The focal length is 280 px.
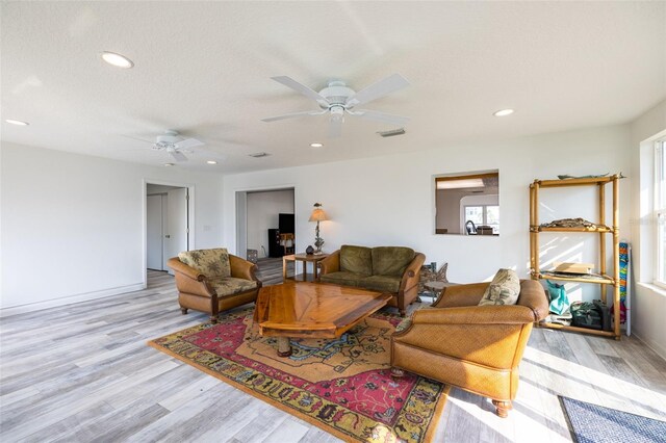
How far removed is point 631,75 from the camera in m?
2.19

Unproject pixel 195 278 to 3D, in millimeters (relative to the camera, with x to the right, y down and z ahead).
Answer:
(-1747, 718, 3592)

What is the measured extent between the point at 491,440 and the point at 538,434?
31 cm

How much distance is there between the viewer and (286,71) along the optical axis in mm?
2086

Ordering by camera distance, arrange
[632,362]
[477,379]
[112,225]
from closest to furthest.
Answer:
1. [477,379]
2. [632,362]
3. [112,225]

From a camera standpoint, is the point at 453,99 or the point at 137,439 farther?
the point at 453,99

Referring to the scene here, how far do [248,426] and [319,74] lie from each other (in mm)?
2460

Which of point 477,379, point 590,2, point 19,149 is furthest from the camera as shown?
point 19,149

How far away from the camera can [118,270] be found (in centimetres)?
514

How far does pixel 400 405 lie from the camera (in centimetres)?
196

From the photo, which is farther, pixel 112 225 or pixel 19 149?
pixel 112 225

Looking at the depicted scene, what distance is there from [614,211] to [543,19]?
263cm

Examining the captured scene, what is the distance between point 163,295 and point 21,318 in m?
1.69

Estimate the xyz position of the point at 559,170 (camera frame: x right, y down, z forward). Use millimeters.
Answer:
(2923, -665, 3662)

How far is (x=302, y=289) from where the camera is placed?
3564 mm

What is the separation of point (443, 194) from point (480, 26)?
8.12 meters

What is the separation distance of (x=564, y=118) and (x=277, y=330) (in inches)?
146

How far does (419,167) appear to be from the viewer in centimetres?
462

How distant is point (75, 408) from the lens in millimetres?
1989

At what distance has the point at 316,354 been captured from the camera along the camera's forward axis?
270 cm

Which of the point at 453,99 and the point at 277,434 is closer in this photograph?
the point at 277,434

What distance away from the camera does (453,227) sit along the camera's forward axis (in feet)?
31.2

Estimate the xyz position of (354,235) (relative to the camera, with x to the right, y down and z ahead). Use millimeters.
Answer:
(396, 261, 5266)
